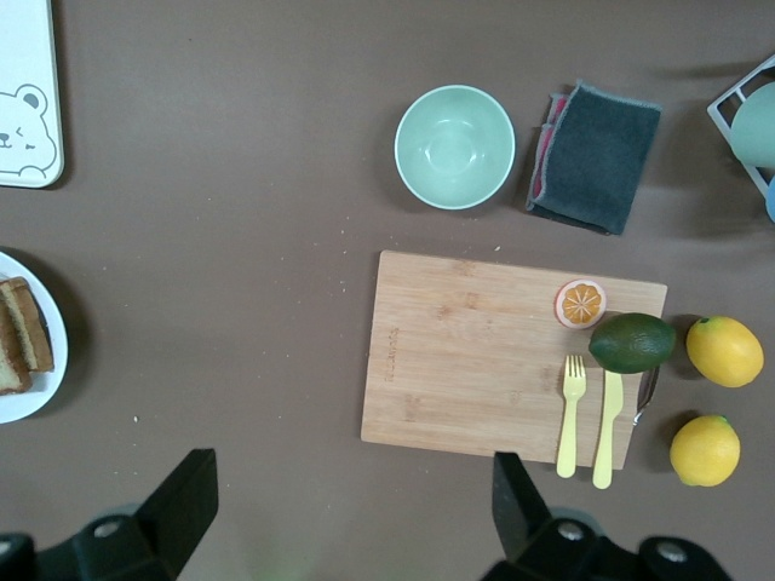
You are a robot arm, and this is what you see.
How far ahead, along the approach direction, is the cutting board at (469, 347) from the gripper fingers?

38.3cm

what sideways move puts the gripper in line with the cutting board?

Right by 10.7cm

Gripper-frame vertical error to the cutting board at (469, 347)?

Down by 5.0cm

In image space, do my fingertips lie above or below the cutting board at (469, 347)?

Below

